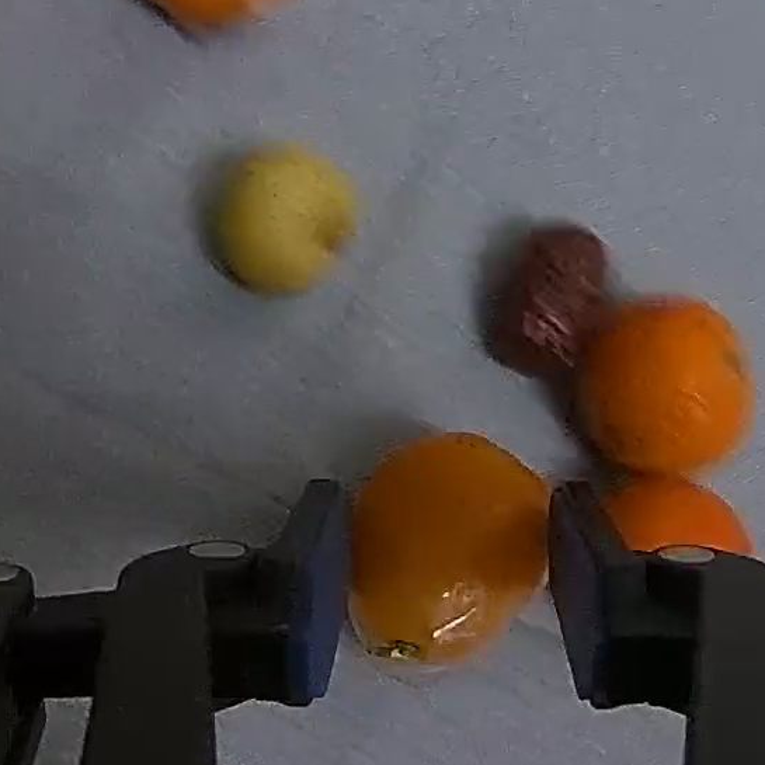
Q: Hauling the small yellow fruit at (288,211) over to the bare orange at (663,369), which side of the small yellow fruit at (288,211) is the trailing side, left or right?
A: Left
Q: To get the bare orange at (663,369) more centred, should the arm rotate the camera a bit left?
A: No
